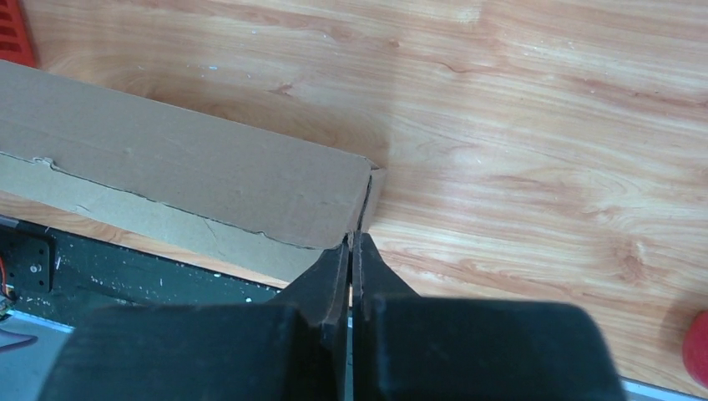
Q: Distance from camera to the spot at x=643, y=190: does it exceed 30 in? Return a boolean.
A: false
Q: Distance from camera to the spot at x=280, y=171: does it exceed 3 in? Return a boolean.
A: true
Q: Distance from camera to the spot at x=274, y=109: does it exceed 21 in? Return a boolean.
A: false
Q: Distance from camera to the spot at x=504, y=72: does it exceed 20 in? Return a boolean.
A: false
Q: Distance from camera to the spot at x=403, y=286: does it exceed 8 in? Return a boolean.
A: false
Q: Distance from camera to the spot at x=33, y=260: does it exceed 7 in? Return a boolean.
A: true
